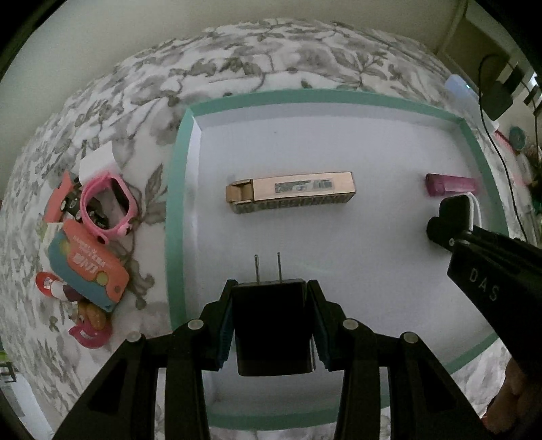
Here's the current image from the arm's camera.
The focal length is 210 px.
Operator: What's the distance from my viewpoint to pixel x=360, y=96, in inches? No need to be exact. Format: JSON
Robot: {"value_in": 5}
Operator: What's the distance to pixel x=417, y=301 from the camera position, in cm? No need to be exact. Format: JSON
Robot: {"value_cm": 12}
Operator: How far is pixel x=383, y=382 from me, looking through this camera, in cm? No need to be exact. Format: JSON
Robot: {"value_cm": 11}
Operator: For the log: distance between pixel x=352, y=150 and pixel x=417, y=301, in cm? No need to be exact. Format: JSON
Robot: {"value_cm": 13}
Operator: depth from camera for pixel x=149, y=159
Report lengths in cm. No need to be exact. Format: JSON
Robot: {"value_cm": 16}
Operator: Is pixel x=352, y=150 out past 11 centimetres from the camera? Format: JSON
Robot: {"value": true}
